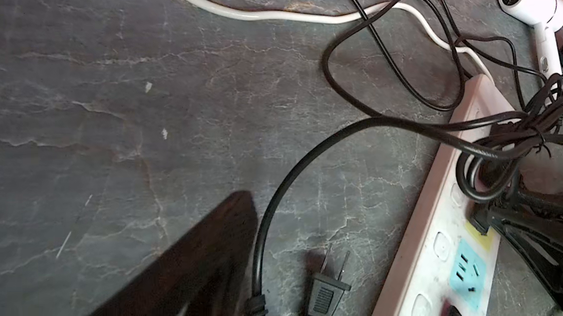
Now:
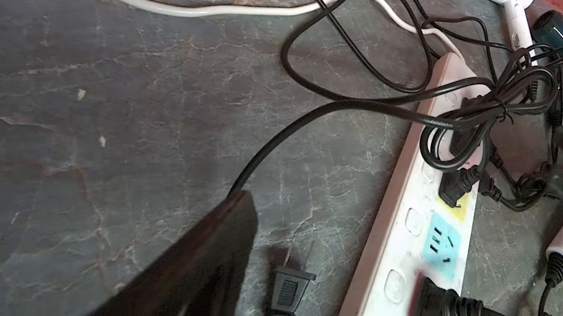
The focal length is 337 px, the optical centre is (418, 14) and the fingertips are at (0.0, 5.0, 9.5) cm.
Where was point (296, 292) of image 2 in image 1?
[332, 301]
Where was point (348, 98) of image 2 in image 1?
[384, 116]
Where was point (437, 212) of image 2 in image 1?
[464, 238]
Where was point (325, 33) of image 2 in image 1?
[364, 43]
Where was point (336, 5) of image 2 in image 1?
[376, 17]
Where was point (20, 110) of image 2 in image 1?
[97, 97]
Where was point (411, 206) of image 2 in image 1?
[439, 230]
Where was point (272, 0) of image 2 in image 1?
[318, 7]
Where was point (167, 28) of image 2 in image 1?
[225, 28]
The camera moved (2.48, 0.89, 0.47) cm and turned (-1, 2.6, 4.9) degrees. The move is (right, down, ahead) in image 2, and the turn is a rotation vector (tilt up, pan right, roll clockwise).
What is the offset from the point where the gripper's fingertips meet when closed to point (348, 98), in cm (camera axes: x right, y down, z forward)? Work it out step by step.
Same point in image 1: (384, 116)
Lens distortion: small
With the camera's turn undone = (384, 116) rotated by (1, -2.6, -4.9) degrees = (377, 113)
Shift in x = 377 - 348 = 29 px
Pixels from centre = 377 - 418 = -41 px
Depth = (focal length × move right - pixels from centre × move ahead) / shift = (337 × 2.48 - (-41) × 0.47) / 29 = (835.76 - (-19.27)) / 29 = 855.03 / 29 = 29.5 cm
Right of the camera ≈ -6.1 cm
Down from the camera ≈ 6.9 cm
From the fingertips = (right, down, depth) - fingertips = (-6.1, 6.9, 29.5) - (0.0, 5.0, 9.5) = (-6.1, 1.9, 20.0) cm
Between the fingers? no
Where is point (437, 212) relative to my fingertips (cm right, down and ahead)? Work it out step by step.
Same point in image 1: (464, 238)
Lens distortion: small
With the camera's turn undone = (464, 238) rotated by (1, -2.6, -4.9) degrees = (466, 224)
Shift in x = 466 - 437 = 29 px
Pixels from centre = 466 - 418 = 48 px
Depth = (focal length × move right - pixels from centre × move ahead) / shift = (337 × 2.48 - 48 × 0.47) / 29 = (835.76 - 22.56) / 29 = 813.2 / 29 = 28.0 cm
Right of the camera ≈ 1.6 cm
Down from the camera ≈ 15.4 cm
From the fingertips = (right, down, depth) - fingertips = (1.6, 15.4, 28.0) - (0.0, 5.0, 9.5) = (1.6, 10.4, 18.5) cm
Between the fingers? no
